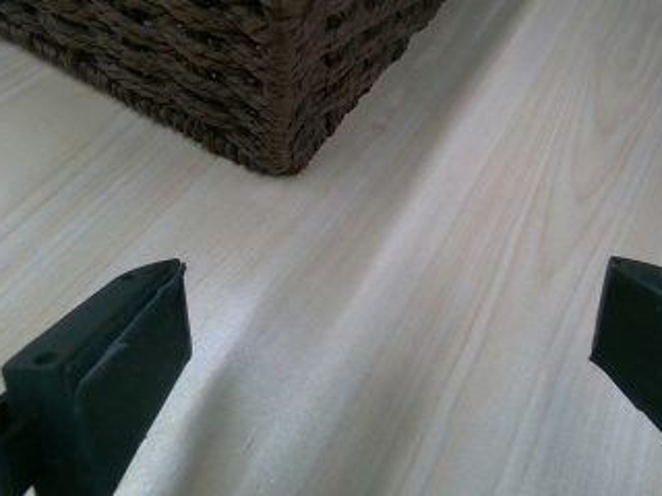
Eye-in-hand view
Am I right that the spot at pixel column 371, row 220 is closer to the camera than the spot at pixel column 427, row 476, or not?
No
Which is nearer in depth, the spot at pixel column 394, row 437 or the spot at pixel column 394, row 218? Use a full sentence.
From the camera's viewpoint, the closer of the spot at pixel column 394, row 437 and the spot at pixel column 394, row 218 is the spot at pixel column 394, row 437.
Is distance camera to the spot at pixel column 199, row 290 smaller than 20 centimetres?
Yes
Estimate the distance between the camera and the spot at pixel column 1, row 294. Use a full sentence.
The spot at pixel column 1, row 294 lies at roughly 12.9 centimetres from the camera.
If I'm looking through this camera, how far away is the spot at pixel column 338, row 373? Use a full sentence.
The spot at pixel column 338, row 373 appears at a camera distance of 12.8 centimetres.
